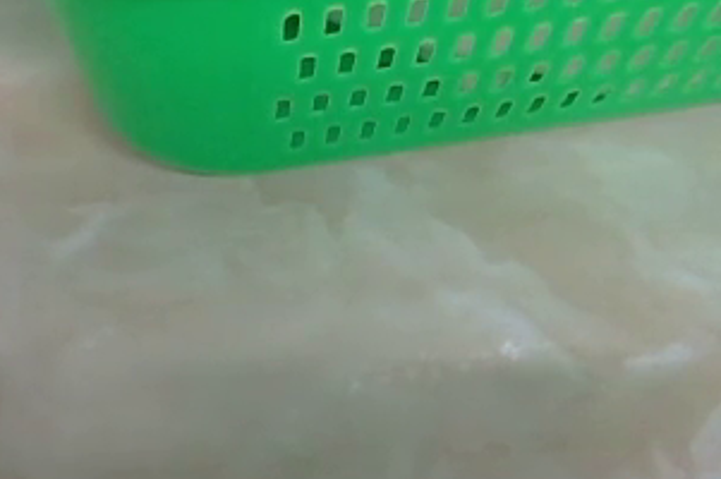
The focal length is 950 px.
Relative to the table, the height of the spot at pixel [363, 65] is 1.6 inches.
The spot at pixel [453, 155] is 0.0 inches above the table.
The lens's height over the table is 6.3 inches.
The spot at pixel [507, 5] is 2.1 inches above the table.
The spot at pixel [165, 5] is 2.4 inches above the table.
